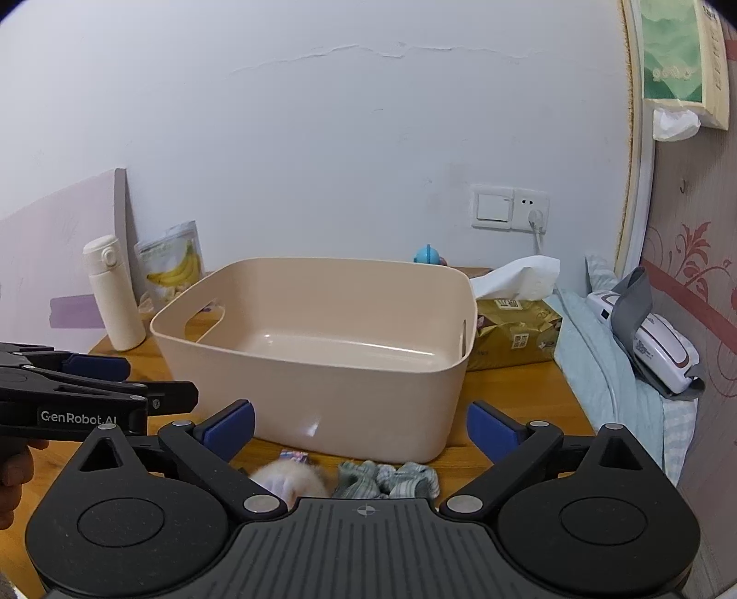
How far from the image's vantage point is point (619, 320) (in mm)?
443

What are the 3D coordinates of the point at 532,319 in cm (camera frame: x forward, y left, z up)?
(38.3, -20.2, 0.6)

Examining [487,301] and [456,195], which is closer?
[487,301]

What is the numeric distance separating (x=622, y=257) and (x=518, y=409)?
2.002ft

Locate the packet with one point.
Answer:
(295, 456)

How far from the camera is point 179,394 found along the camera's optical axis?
167 mm

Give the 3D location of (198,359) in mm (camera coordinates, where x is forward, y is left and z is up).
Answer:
(261, 139, -29)

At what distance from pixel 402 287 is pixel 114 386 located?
32.8 centimetres

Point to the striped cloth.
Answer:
[387,479]

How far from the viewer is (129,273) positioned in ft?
2.225

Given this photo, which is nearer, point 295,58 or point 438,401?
point 438,401

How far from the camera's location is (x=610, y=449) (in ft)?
0.242

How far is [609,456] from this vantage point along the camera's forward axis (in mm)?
74

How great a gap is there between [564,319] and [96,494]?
1.828 ft

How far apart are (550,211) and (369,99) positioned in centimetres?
44.1

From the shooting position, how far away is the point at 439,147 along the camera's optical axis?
0.595m

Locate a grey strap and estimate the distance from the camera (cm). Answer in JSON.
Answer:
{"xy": [631, 308], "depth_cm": 44.6}

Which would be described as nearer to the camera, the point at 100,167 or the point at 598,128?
the point at 598,128

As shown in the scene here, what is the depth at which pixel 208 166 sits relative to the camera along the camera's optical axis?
62.4cm

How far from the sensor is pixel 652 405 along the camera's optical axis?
38.4cm

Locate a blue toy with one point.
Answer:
(429, 256)

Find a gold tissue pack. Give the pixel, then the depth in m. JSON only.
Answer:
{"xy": [516, 332], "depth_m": 0.375}

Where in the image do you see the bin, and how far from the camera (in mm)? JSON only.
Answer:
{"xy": [323, 396], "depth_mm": 244}
